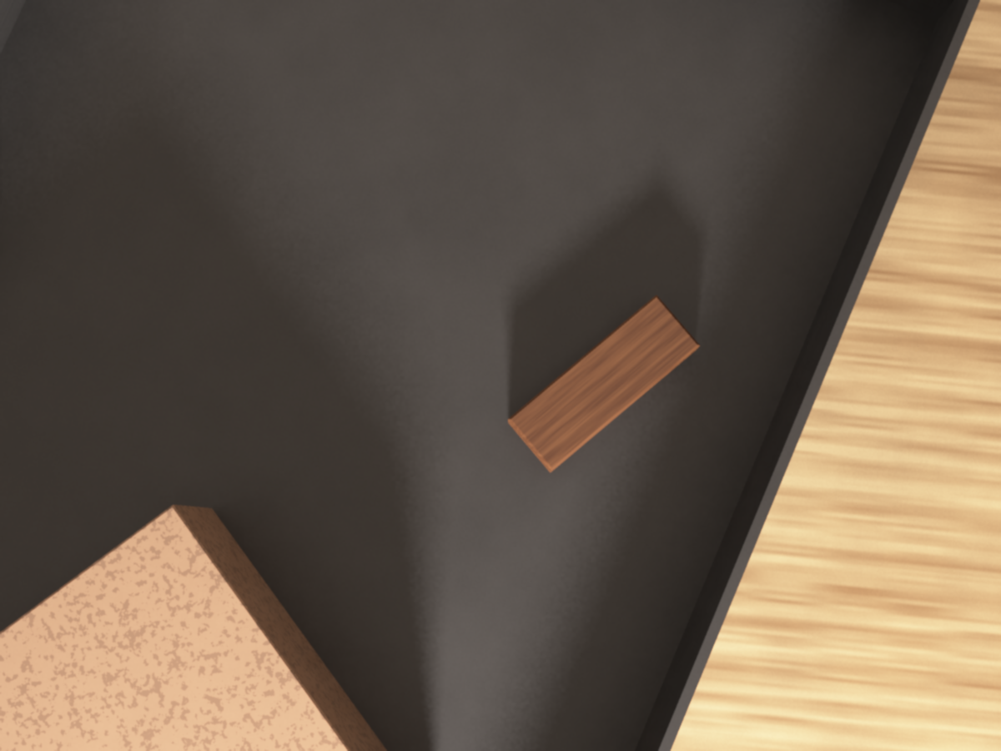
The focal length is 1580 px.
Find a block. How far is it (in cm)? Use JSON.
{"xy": [603, 383], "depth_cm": 68.7}
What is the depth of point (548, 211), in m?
0.720
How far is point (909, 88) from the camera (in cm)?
72.5
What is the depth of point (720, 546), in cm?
70.1
